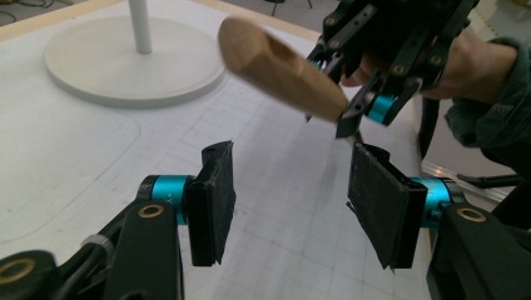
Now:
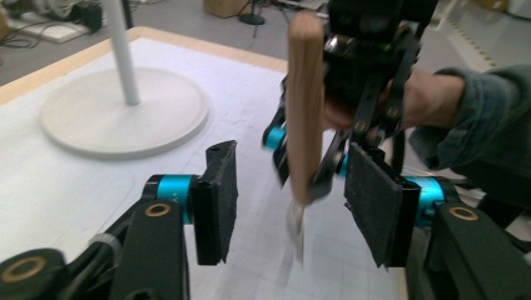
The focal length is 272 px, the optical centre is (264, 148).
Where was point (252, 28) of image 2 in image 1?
[271, 5]
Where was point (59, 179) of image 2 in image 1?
[59, 120]
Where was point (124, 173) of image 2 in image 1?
[130, 121]
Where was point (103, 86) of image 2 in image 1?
[113, 32]
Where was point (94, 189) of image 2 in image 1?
[96, 134]
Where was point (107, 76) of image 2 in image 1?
[119, 23]
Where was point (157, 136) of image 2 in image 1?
[168, 87]
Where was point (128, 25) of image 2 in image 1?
out of view
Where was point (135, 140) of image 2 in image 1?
[145, 89]
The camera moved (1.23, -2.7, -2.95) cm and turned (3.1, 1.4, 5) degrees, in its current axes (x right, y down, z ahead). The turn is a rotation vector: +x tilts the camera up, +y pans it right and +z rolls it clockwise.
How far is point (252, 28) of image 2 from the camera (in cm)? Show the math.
In image 1: (271, 5)
Lens distortion: small
Without the rotation = (271, 5) rotated by (-3.1, -1.4, -5) degrees = (253, 23)
Shift in y = 23 - 28 = -5 px, too small to triangulate
Estimated depth: about 260.5 cm
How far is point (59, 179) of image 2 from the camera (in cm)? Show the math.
In image 1: (59, 120)
Lens distortion: small
Without the rotation = (59, 120) rotated by (-3.1, -1.4, -5) degrees = (48, 153)
Shift in y = 153 - 179 = -26 px
Pixels from centre = 153 - 148 = 5 px
Depth = (focal length * move down - pixels from centre * move ahead) / shift = (272 * (-2.7) - 5 * (-2.95)) / (-26) = (-734.4 - (-14.75)) / (-26) = -719.65 / (-26) = 27.7 cm
